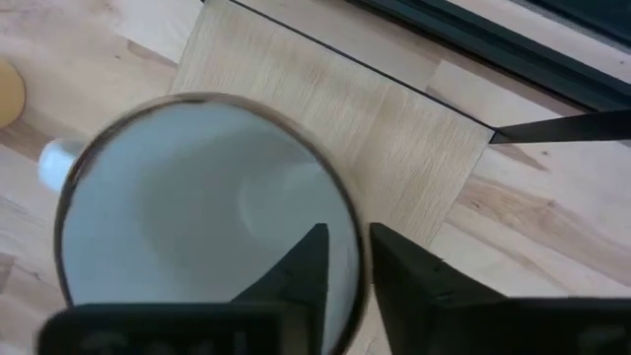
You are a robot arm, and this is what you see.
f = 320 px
The surface at (564, 201) sits 23 cm from the camera.
The surface at (193, 59) is at a depth of 20 cm.
The surface at (193, 59) and the surface at (67, 99) sit about 15 cm from each other.
Out of the surface at (43, 28) and the surface at (361, 266), closest to the camera is the surface at (361, 266).
The camera sees the surface at (450, 204) at a depth of 19 cm.
The camera is separated from the surface at (526, 279) by 24 cm.
The range from the camera to the surface at (67, 99) is 27 cm.
